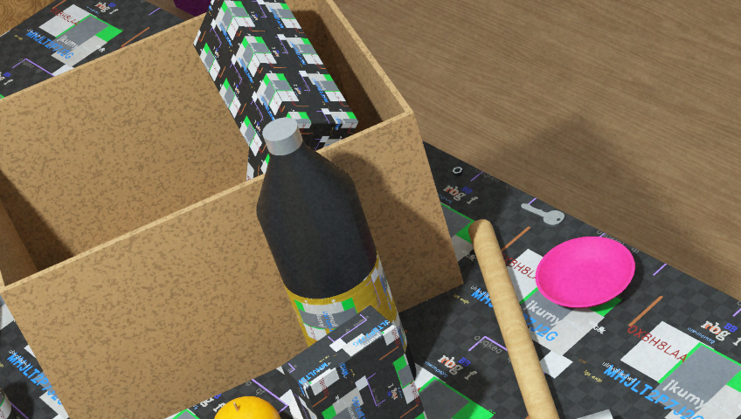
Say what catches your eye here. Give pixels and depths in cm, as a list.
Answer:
- bottle (320,237): 133.1 cm
- key (548,217): 160.9 cm

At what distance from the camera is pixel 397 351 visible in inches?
51.52

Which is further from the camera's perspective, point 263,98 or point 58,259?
point 58,259

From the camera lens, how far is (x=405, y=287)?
154.9 centimetres

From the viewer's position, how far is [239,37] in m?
1.519

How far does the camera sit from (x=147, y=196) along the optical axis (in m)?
1.744

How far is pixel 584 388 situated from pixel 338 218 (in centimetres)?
28.7

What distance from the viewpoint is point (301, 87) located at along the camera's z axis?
4.883ft

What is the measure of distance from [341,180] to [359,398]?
0.184 metres

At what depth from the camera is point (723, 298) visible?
57.96 inches

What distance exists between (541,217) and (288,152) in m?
0.397

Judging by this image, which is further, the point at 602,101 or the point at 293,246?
the point at 602,101

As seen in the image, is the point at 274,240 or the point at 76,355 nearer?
the point at 274,240

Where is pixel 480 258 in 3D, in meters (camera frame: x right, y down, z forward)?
(0.108, 0.049, 1.564)

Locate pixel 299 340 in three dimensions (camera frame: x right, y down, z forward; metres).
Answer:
(-0.069, 0.128, 1.540)

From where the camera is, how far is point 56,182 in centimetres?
169.4

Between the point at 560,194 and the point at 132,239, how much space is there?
1.518 m

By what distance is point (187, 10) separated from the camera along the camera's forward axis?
3.569 m
